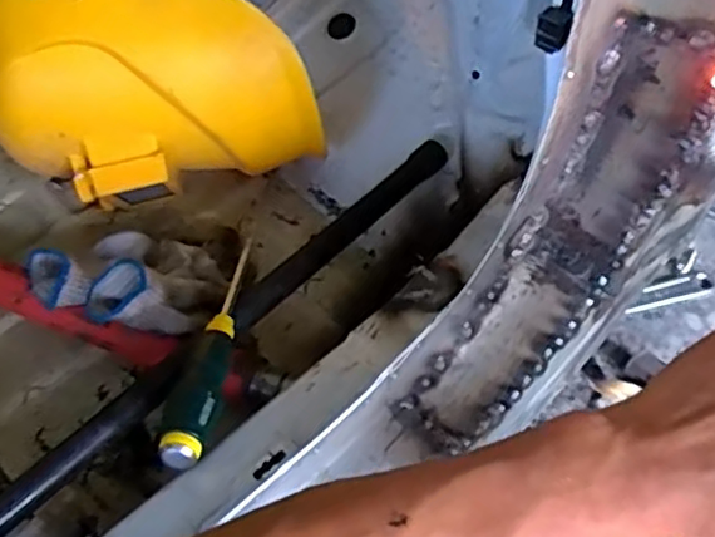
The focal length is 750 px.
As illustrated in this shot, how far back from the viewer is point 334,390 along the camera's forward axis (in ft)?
1.716

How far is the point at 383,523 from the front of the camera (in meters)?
0.281

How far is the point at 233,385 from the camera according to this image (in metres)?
0.586

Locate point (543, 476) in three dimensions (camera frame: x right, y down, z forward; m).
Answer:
(0.073, 0.081, 0.293)

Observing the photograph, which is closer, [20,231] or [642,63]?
[642,63]

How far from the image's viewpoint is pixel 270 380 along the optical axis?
0.598 meters

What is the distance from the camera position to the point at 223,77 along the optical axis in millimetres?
610

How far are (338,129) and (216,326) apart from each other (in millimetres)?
299

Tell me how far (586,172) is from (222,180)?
396 mm

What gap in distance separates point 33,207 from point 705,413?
662 millimetres

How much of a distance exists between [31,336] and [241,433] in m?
0.286

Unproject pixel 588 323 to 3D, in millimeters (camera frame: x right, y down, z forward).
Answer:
(158, 37, 513)

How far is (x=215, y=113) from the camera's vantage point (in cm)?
62.3

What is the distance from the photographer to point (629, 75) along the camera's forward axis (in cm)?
42.4

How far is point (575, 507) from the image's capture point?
289mm

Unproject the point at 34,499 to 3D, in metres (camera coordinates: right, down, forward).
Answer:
(-0.216, 0.155, 0.502)

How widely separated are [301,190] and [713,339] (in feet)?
1.608

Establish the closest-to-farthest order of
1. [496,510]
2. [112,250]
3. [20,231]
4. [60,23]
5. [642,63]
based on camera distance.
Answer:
1. [496,510]
2. [642,63]
3. [60,23]
4. [112,250]
5. [20,231]

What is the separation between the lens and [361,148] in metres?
0.765

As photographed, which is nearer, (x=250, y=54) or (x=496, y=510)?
(x=496, y=510)

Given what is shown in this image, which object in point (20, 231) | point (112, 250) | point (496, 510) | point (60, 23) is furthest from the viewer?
point (20, 231)

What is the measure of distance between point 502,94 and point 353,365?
0.314 metres
